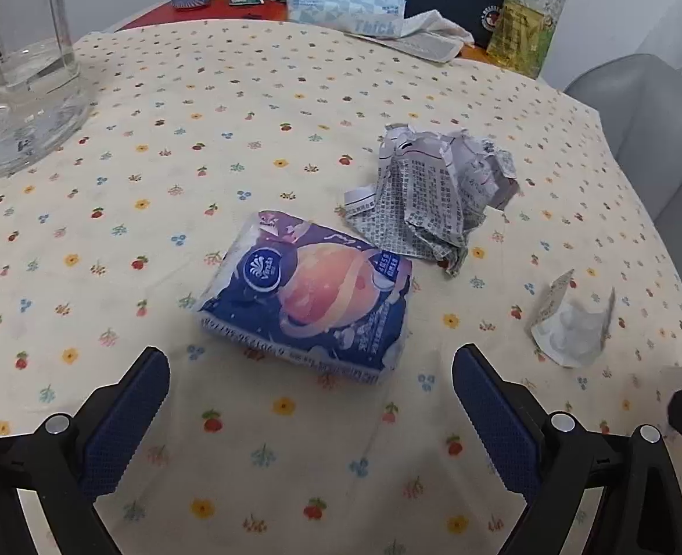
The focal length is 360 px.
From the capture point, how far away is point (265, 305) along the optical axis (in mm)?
121

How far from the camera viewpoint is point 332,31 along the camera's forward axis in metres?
0.330

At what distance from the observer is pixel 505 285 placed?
16.9 centimetres

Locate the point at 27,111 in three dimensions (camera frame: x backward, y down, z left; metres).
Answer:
(-0.144, -0.103, 0.200)

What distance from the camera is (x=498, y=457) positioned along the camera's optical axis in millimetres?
81

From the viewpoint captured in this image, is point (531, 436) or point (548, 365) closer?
point (531, 436)

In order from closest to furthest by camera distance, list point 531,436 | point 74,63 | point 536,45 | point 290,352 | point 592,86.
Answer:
point 531,436
point 290,352
point 74,63
point 536,45
point 592,86

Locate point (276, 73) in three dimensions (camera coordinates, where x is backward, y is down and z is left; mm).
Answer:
(-264, -172, 52)

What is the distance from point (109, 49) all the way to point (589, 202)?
1.668 feet

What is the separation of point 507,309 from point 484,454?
71 mm

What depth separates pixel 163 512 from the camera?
89 mm

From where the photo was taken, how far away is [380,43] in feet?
1.109

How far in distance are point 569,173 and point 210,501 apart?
330mm

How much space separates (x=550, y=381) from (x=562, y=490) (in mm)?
106

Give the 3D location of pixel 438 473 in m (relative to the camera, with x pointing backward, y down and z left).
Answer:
(-0.113, 0.071, -0.037)

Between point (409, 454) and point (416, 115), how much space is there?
0.235m

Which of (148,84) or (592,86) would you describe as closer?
(148,84)

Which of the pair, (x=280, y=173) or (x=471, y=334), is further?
(x=280, y=173)

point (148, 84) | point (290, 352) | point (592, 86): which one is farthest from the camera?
point (592, 86)

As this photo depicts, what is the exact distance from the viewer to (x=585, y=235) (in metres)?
0.208

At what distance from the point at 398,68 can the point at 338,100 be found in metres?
0.110

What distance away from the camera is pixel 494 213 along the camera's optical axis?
7.76 inches

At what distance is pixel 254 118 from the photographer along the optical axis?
0.704 ft
